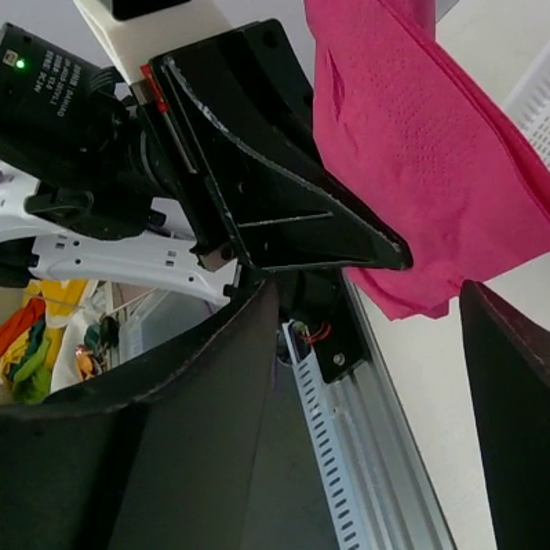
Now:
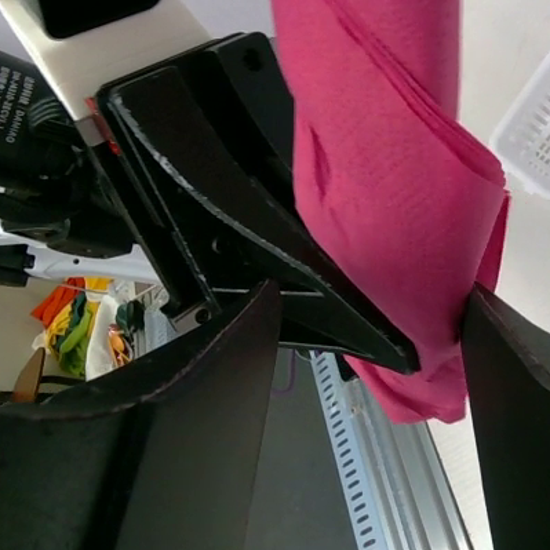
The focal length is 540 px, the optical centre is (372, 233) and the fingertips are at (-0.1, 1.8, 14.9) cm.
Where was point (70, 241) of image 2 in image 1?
[93, 217]
